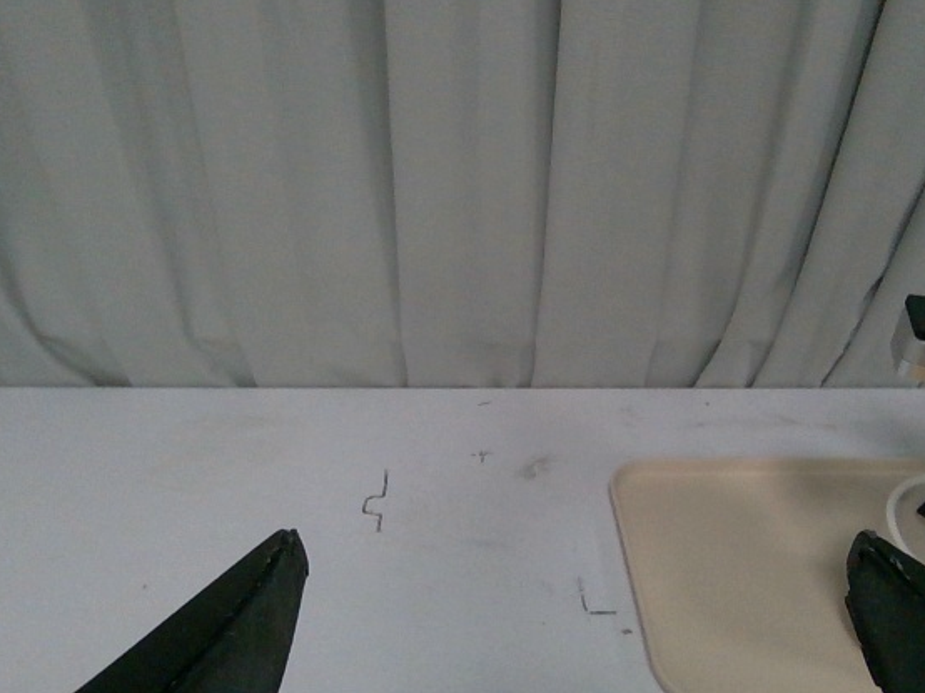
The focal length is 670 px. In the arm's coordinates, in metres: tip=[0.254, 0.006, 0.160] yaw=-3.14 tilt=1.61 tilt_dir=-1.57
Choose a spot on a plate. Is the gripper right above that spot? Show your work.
Plate: at (753, 570)
Where the gripper would land: below the image
Error right in the image ≈ 0.167 m
Error up in the image ≈ 0.256 m
Image right, in the arm's axes = (cos(yaw), sin(yaw)) = (cos(-3.14), sin(-3.14)) = (-1.000, -0.002)
Image up, in the arm's axes = (-sin(yaw), cos(yaw)) = (0.002, -1.000)
Move = error right · image right + error up · image up = 0.167 · (-1.000, -0.002) + 0.256 · (0.002, -1.000) = (-0.166, -0.256) m
Target = tip + move = (0.254, 0.006) + (-0.166, -0.256) = (0.088, -0.250) m
Distance to move = √((-0.166)² + (-0.256)²) = 0.305 m
Lined up (within 0.02 m)? 0.305 ≥ 0.02, so no
